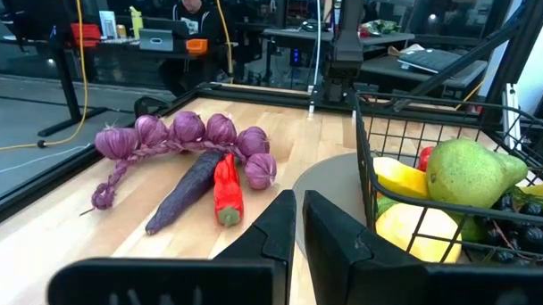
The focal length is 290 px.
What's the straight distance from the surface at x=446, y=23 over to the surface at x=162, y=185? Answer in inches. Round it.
Around 125 inches.
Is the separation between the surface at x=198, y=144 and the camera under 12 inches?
No.
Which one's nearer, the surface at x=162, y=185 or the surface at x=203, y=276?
The surface at x=203, y=276.
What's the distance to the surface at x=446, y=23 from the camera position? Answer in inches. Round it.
Around 107 inches.
